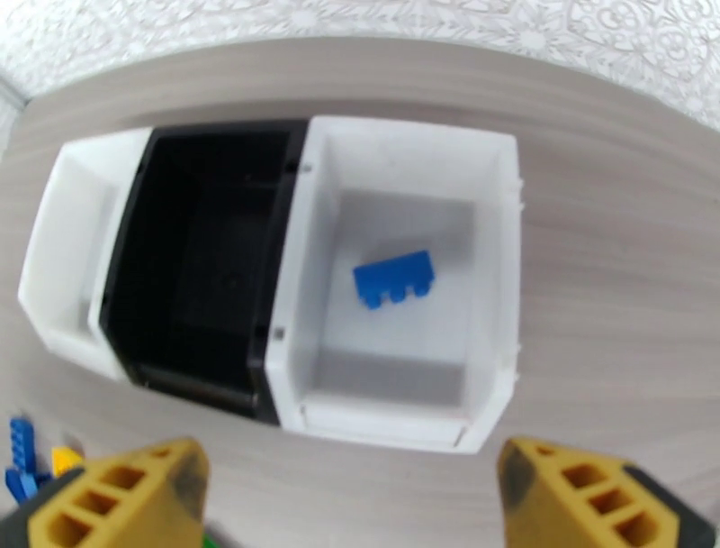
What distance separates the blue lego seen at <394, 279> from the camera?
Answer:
224 millimeters.
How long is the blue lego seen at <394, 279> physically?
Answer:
47 millimeters.
